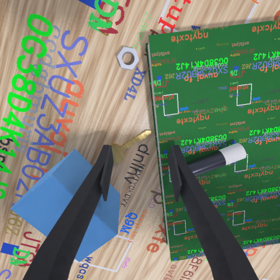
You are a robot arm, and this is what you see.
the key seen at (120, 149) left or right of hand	left
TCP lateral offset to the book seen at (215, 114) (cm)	6.4 right
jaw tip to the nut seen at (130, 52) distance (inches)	3.4
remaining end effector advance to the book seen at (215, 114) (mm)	19
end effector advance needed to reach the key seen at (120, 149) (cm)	1.7
